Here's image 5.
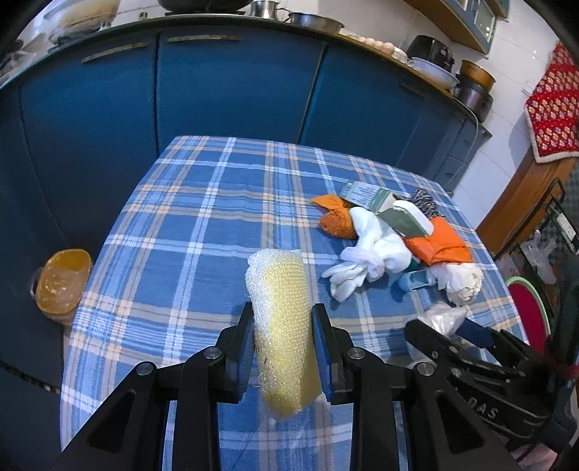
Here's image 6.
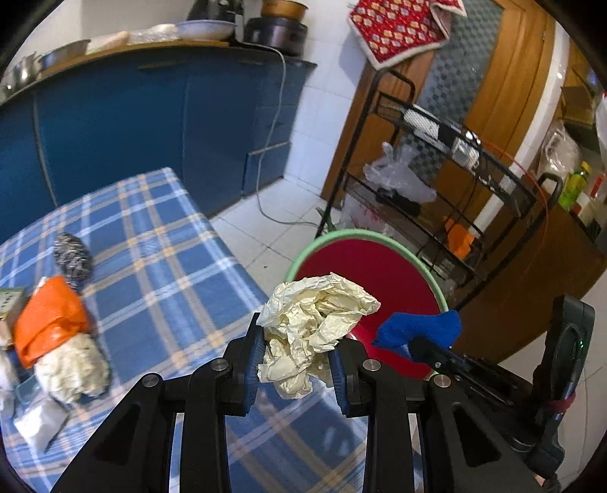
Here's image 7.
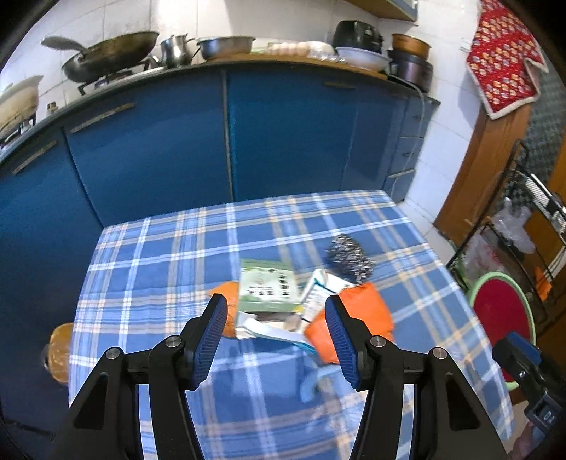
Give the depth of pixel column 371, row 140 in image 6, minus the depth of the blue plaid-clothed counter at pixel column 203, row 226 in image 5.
80.5 cm
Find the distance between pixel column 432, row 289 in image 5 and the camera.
21.7 cm
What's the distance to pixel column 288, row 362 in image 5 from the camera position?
8.8 cm
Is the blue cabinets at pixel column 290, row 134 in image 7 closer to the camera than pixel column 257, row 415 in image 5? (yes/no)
no
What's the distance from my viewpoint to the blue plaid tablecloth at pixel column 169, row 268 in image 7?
26.7 cm
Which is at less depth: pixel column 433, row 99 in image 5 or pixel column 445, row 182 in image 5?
pixel column 433, row 99 in image 5
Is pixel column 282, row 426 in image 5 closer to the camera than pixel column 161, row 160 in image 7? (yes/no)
yes
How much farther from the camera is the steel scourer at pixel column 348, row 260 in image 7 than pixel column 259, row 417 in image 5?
13.5 cm
